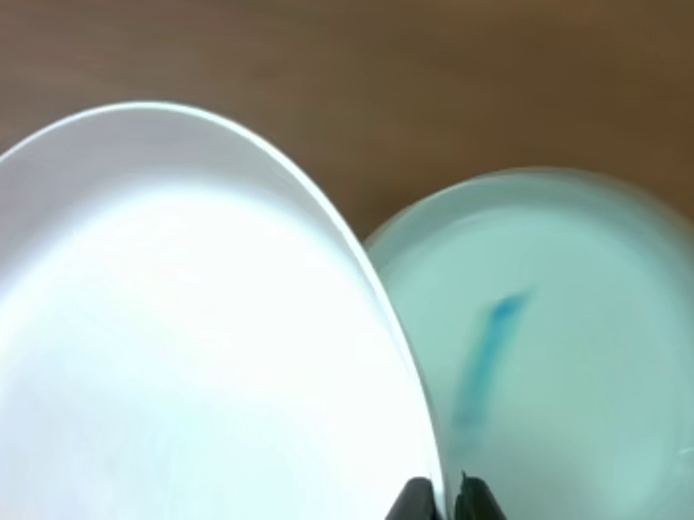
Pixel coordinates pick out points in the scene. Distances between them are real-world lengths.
| point-to-point distance the point at (663, 284)–the point at (633, 73) | 5.7 inches. |
| d(the point at (529, 12), the point at (253, 56)) | 6.8 inches. |
| estimated depth of the point at (253, 56) | 15.2 inches. |
| depth order the point at (529, 12) vs the point at (663, 284) - farther | The point at (529, 12). |
| camera-nearest of the point at (12, 239) and the point at (480, 243) | The point at (12, 239). |
| the point at (277, 95) distance from lens | 14.7 inches. |
| the point at (633, 73) distance to camera | 14.6 inches. |
